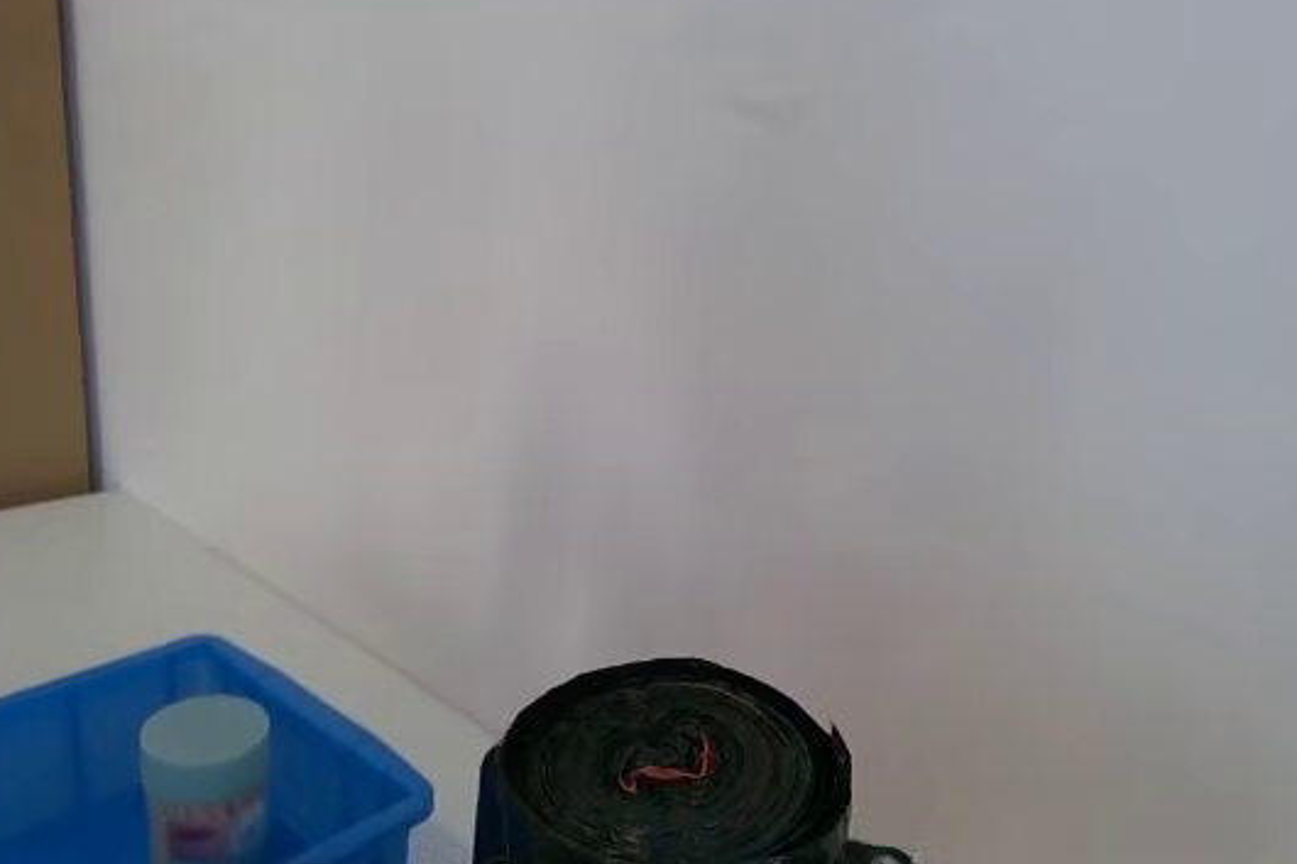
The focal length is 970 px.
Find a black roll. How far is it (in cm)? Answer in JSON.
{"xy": [671, 791], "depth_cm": 11.8}
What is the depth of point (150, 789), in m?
0.383
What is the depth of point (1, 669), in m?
0.549
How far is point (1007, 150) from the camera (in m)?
0.324
